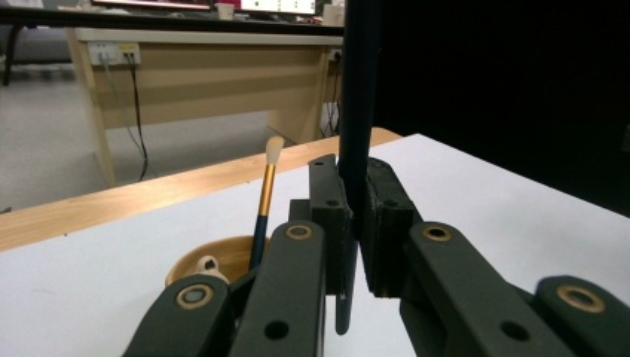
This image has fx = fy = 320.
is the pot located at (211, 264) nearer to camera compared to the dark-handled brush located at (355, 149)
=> No.
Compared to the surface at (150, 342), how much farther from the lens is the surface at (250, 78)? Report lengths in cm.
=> Approx. 162 centimetres.
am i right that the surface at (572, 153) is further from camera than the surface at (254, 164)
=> Yes.
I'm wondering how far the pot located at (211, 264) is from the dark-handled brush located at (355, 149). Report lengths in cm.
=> Approx. 15 centimetres.
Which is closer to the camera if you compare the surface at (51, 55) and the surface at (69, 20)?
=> The surface at (69, 20).
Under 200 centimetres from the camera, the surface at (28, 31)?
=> No.
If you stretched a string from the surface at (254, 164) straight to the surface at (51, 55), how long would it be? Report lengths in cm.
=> Approx. 362 centimetres.
